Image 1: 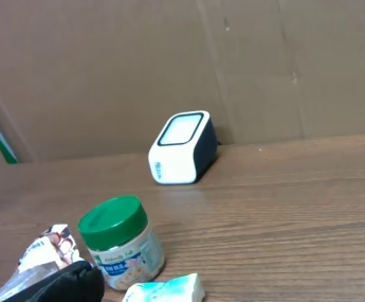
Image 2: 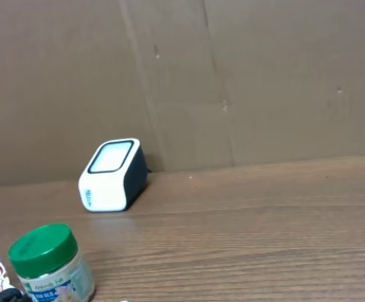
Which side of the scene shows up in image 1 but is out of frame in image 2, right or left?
left
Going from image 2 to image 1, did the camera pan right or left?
left
